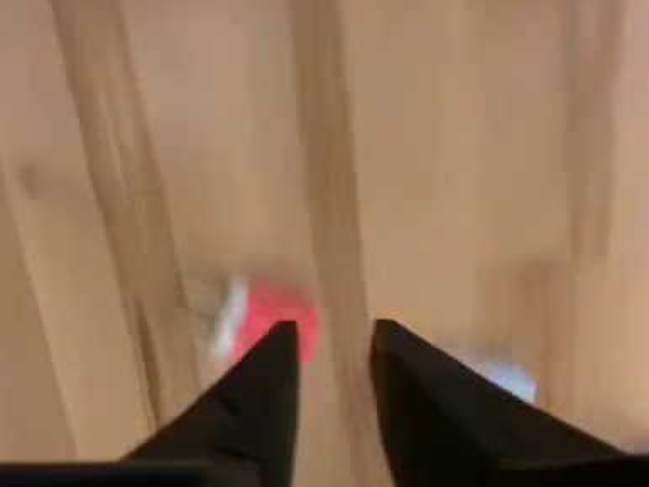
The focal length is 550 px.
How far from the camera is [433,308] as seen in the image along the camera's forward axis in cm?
24.5

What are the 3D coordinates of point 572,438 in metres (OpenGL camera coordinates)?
(0.028, -0.023, -0.065)

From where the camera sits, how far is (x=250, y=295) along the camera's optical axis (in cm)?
22.3

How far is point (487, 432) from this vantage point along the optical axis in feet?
0.213

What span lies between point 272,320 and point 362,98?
9.4 centimetres

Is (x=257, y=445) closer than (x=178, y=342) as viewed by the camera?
Yes

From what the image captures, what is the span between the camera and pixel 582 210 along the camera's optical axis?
23.8 centimetres

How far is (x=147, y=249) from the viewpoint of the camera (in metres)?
0.224

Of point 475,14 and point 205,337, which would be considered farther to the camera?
point 205,337

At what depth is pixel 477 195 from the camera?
0.232 m

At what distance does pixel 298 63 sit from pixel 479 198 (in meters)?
0.091

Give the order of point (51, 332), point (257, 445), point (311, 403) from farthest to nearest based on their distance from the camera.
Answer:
point (311, 403), point (51, 332), point (257, 445)

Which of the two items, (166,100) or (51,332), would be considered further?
(51,332)

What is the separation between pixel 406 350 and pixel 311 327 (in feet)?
0.502

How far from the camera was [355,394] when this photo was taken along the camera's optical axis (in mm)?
254

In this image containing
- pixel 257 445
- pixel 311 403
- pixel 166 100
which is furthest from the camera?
pixel 311 403

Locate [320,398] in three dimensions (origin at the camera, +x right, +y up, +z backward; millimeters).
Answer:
(-2, -71, -252)

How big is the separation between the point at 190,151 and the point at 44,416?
14.0 centimetres

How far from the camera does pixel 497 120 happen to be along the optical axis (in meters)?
0.223

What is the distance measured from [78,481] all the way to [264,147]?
0.191m

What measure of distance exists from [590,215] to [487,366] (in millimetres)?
79

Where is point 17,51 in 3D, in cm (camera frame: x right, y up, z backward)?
(-11.3, 7.1, -19.7)

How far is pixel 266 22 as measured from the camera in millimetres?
203
